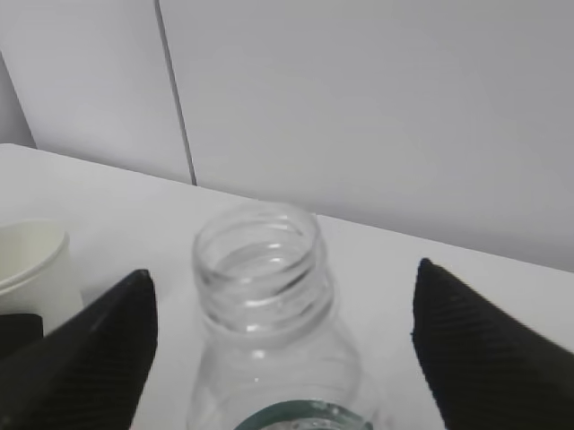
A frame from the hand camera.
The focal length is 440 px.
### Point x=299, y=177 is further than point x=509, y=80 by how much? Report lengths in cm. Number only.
14.6

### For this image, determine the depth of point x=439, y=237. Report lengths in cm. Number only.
39.8

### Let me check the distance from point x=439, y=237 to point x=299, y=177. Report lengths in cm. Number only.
14.7

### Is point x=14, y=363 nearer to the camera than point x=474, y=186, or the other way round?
point x=14, y=363

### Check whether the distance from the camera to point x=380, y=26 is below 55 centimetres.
yep

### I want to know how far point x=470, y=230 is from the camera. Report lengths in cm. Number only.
37.9

